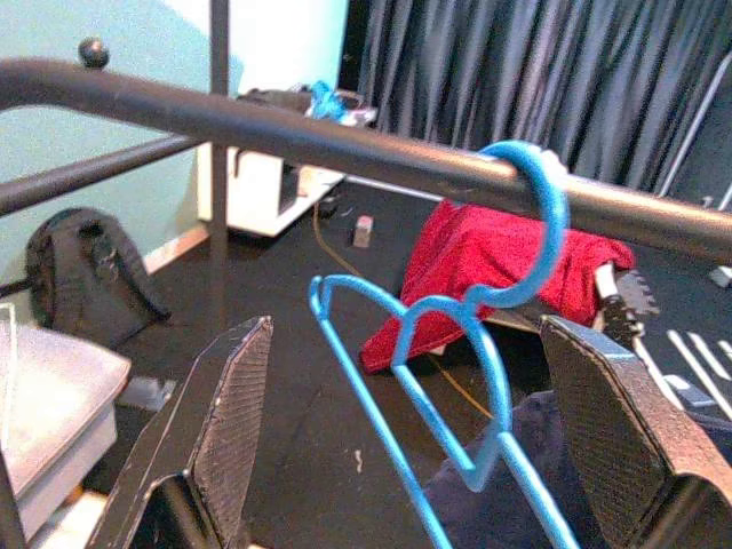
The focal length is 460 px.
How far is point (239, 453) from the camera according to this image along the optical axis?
83mm

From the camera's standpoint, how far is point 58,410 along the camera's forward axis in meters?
0.74

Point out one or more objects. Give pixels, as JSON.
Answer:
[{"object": "blue hanger", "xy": [458, 379]}]

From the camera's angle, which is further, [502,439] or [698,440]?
[502,439]

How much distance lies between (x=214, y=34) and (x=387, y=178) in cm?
46.5

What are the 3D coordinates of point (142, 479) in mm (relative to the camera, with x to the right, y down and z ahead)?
(-32, 30, 66)

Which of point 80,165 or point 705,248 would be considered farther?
point 80,165

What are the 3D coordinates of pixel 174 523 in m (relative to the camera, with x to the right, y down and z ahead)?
(-0.027, 0.036, 0.066)

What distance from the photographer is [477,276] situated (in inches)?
50.72

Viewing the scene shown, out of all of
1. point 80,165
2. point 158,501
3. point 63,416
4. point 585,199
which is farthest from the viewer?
point 63,416

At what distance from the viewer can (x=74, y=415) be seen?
75.0 cm

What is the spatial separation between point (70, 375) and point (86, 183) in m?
0.64

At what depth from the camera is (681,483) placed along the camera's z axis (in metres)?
0.07

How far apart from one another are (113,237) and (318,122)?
4.338 feet

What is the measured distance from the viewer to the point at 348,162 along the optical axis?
18.0 cm

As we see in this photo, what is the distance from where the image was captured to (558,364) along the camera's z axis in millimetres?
99

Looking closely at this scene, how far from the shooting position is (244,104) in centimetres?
18.4
